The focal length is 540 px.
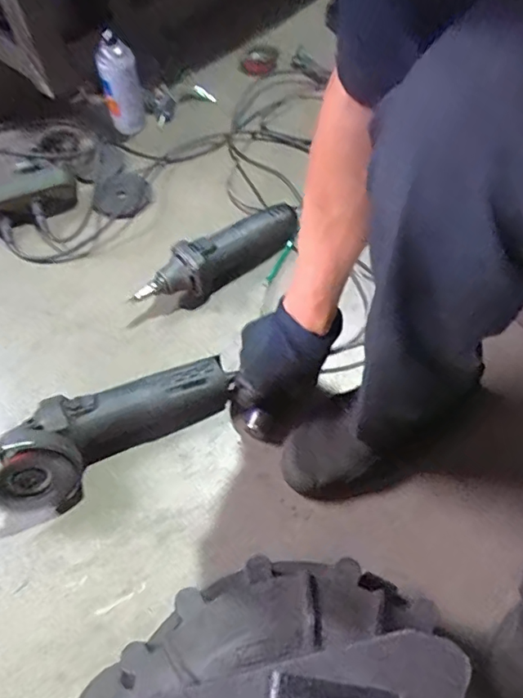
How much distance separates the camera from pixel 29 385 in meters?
0.69

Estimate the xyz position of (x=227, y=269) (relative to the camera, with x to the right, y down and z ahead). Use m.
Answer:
(-0.048, -0.113, 0.760)

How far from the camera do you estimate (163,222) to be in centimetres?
85.3

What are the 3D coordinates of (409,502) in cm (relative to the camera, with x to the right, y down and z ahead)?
(17.4, 17.9, 63.0)

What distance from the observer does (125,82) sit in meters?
0.89

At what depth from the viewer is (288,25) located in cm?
106.9

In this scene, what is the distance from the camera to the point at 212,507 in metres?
0.62

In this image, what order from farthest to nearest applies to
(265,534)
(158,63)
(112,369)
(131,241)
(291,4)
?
(291,4)
(158,63)
(131,241)
(112,369)
(265,534)

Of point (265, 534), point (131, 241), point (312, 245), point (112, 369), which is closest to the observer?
point (312, 245)

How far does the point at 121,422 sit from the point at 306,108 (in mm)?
709

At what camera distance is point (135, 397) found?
63.1cm

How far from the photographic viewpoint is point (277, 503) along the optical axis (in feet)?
2.04

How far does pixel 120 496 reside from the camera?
0.62 metres

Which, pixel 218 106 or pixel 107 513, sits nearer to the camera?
pixel 107 513

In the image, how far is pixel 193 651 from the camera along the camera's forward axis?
0.42 meters

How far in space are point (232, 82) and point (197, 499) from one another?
0.77 metres

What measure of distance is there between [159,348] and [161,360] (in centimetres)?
1.9

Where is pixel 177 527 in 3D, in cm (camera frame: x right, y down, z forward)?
(-9.4, 20.0, 60.5)

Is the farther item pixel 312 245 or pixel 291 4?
pixel 291 4

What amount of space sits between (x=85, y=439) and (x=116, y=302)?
241 mm

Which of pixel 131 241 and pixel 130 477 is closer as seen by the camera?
pixel 130 477

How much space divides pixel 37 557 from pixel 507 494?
0.54 metres

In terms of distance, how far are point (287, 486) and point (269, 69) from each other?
0.81m
